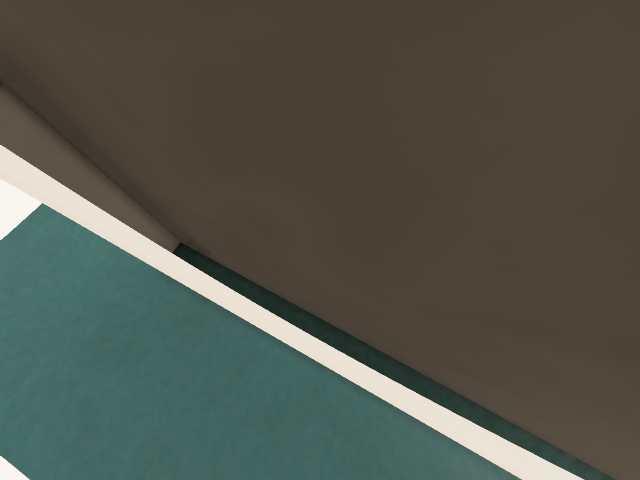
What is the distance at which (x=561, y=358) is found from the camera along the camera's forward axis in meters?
0.467

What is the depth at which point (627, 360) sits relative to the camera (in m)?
0.374

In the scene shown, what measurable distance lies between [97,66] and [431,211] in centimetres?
51.8

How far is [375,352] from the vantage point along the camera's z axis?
1.422 meters

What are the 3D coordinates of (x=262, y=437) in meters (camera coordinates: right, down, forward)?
(-0.269, 0.924, 1.260)

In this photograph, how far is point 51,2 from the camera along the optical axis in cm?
32.7

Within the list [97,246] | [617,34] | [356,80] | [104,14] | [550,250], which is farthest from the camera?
[97,246]

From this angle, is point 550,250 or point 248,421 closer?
point 550,250

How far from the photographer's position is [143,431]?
125.8 centimetres

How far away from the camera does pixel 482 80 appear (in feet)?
0.586

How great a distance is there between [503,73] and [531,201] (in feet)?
0.395

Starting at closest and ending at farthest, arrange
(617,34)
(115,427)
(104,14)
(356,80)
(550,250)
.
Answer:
(617,34)
(356,80)
(550,250)
(104,14)
(115,427)

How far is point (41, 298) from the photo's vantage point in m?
1.491

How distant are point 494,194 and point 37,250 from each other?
2.288 metres

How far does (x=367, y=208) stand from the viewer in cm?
36.9

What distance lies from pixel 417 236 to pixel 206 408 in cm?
141.7

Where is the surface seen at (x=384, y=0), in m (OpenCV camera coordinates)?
(0.040, -0.150, 0.168)

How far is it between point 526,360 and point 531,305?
0.269 meters

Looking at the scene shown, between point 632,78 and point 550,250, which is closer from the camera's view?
point 632,78

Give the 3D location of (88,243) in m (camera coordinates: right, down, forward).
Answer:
(-1.400, 0.021, 1.629)

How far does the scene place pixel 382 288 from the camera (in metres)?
0.607

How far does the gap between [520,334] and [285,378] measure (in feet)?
3.831

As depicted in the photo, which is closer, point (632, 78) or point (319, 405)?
point (632, 78)
